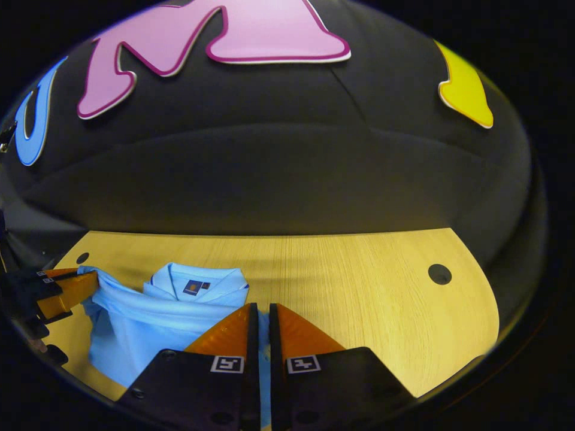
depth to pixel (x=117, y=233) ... 37.4 centimetres
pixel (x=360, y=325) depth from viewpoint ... 21.8 centimetres
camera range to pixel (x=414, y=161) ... 22.7 centimetres
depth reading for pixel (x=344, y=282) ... 29.1 centimetres
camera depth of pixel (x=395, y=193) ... 28.2 centimetres
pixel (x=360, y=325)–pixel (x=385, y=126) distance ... 29.8 centimetres
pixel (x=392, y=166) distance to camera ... 23.6 centimetres
